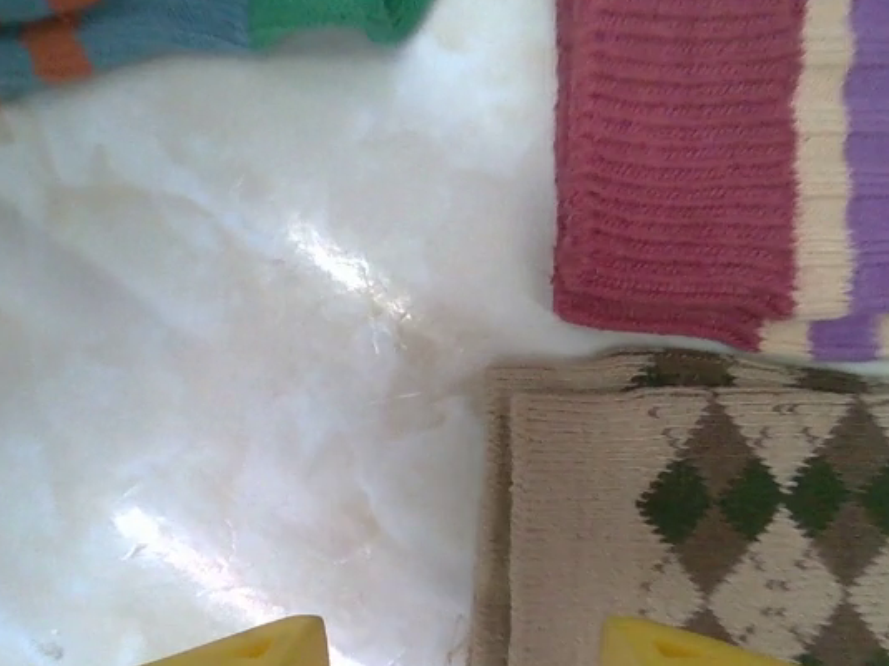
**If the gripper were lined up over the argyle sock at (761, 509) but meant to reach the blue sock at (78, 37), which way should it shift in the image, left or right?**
left

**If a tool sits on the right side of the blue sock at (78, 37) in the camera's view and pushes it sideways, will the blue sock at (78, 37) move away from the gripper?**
yes

